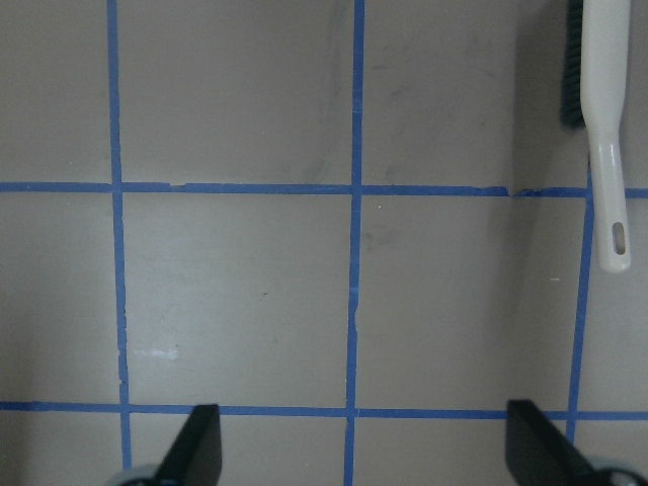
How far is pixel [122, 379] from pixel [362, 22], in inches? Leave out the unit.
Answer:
17.4
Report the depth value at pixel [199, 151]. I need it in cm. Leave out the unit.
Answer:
47.0
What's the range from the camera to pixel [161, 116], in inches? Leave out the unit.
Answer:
18.3
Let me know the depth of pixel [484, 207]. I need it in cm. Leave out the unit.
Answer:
47.4
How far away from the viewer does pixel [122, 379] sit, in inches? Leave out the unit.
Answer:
19.8
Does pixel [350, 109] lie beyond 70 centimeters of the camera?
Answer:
No.
